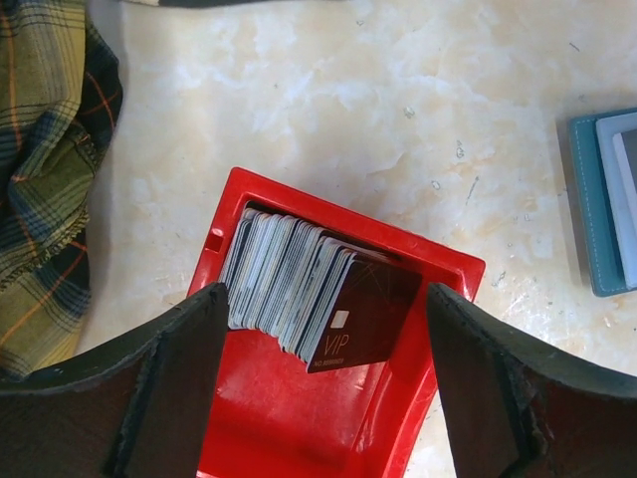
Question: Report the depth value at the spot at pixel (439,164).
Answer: 10.2 in

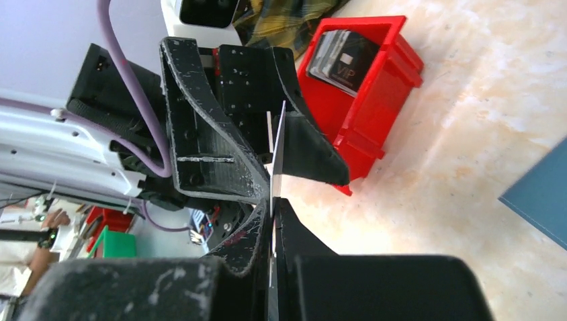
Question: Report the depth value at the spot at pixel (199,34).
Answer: 8.5 in

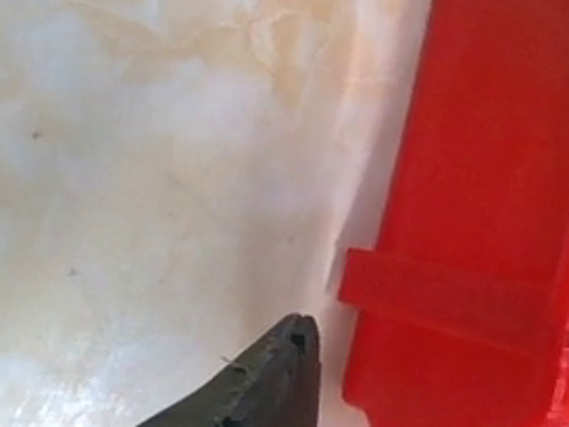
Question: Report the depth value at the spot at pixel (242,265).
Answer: 8.4 in

